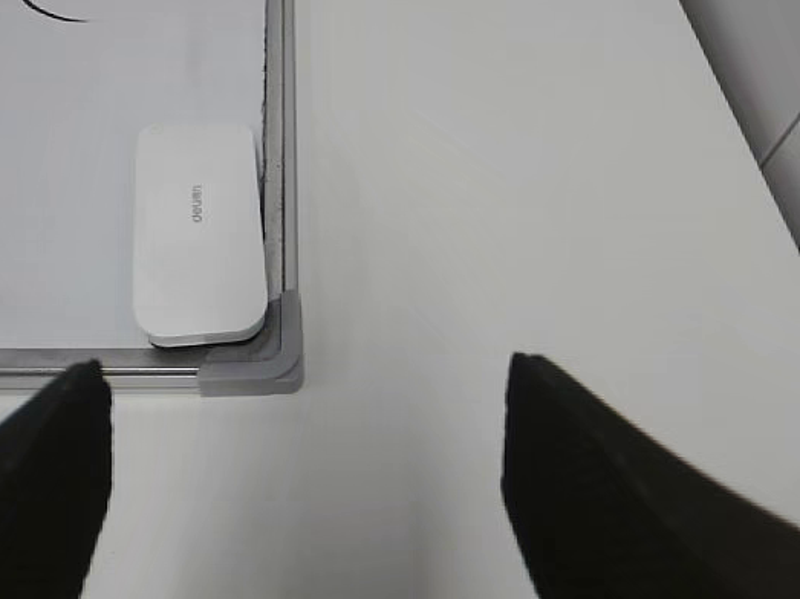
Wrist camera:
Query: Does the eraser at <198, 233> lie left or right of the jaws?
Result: Left.
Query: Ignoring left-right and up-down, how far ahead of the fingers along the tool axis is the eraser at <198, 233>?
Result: 24.9 centimetres.
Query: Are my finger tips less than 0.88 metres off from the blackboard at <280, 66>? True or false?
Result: True.
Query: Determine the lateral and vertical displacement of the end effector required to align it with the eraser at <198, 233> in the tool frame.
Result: Left by 5.0 centimetres, down by 7.3 centimetres.
